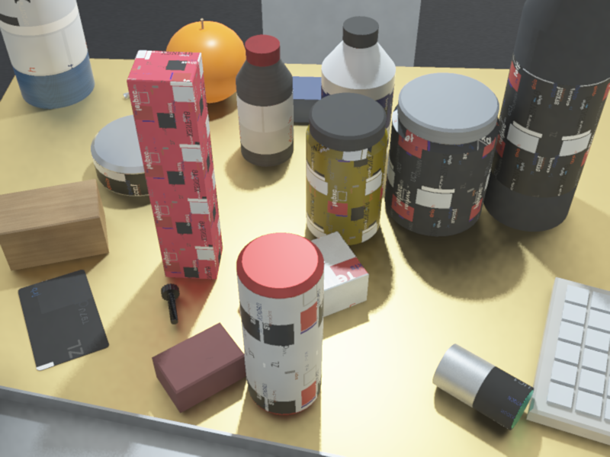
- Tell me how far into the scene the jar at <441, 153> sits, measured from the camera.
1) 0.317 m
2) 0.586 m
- 2)
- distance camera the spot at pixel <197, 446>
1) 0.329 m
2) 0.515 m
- 2)
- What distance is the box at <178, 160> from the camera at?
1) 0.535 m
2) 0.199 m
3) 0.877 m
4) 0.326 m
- 1)
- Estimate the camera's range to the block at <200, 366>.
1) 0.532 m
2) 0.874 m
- 1)
